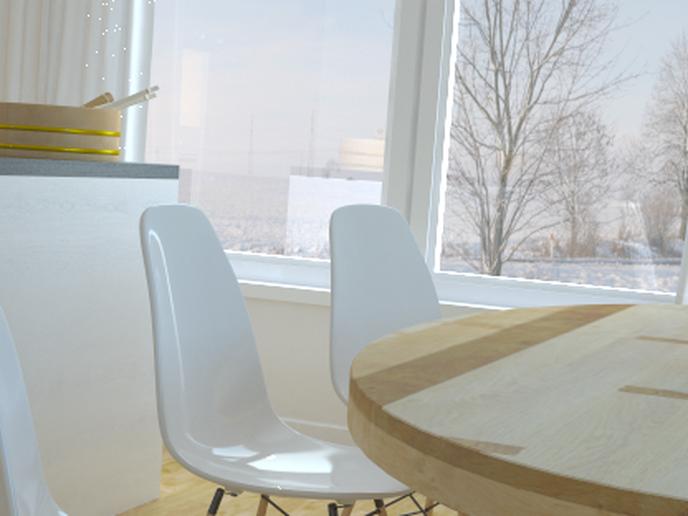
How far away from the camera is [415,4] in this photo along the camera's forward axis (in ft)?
16.3

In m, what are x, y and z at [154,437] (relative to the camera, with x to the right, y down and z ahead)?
(-0.53, 0.51, 4.09)

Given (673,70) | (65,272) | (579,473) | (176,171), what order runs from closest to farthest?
(579,473) → (65,272) → (176,171) → (673,70)

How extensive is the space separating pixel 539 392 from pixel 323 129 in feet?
11.1

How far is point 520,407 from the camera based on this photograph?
170 centimetres

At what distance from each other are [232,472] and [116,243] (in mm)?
1429

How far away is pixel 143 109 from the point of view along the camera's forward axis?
524 centimetres

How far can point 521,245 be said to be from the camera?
193 inches

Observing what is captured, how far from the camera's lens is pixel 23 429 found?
1.86 m

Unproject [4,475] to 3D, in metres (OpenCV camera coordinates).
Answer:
(-0.36, 0.23, 1.52)

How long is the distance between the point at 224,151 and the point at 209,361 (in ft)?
8.90

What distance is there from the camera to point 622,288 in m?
4.79

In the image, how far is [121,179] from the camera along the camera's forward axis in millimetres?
3783

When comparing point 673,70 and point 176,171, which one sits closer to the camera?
point 176,171

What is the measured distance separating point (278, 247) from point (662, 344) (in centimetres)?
285

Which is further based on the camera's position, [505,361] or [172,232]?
[172,232]

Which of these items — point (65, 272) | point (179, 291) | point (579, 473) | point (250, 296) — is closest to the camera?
point (579, 473)

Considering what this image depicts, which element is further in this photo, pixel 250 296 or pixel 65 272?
pixel 250 296

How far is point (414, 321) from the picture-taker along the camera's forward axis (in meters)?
3.36

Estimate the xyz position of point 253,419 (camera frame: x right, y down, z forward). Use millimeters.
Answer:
(-167, 299, 2701)

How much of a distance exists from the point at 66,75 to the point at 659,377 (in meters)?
3.60

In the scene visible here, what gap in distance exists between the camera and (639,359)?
2.24m

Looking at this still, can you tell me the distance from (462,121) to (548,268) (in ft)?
1.87
